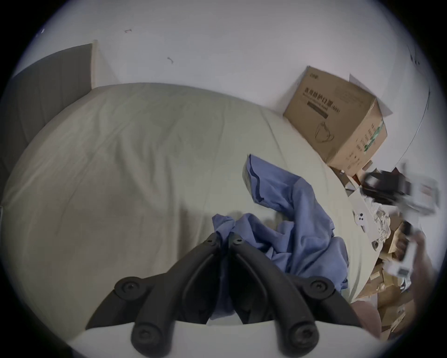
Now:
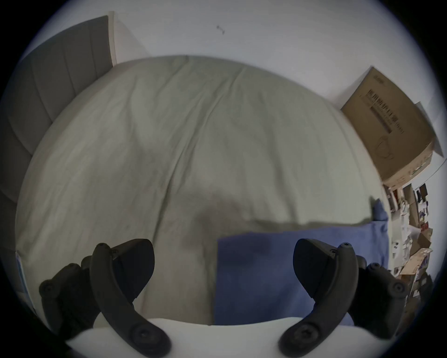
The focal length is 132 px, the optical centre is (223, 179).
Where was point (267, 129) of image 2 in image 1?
[173, 119]
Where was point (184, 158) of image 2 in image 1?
[117, 132]
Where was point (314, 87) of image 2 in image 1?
[251, 98]
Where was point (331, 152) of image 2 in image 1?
[234, 130]
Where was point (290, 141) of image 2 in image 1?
[189, 124]
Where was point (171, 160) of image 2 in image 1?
[111, 133]
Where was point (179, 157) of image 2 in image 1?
[115, 132]
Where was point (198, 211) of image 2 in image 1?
[114, 149]
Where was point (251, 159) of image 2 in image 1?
[152, 131]
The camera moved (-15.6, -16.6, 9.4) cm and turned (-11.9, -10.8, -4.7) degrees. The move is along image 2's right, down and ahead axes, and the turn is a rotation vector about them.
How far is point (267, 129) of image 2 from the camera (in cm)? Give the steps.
In image 1: (173, 119)
Lens distortion: too large to triangulate
Depth ≈ 23.9 cm
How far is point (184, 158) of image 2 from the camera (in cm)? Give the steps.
In image 1: (117, 132)
Lens distortion: too large to triangulate
Depth ≈ 17.3 cm
